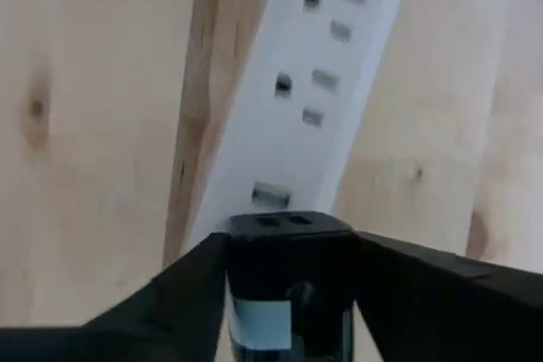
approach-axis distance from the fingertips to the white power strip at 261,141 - 0.025 metres.
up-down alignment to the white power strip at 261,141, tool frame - Up 0.024 metres.
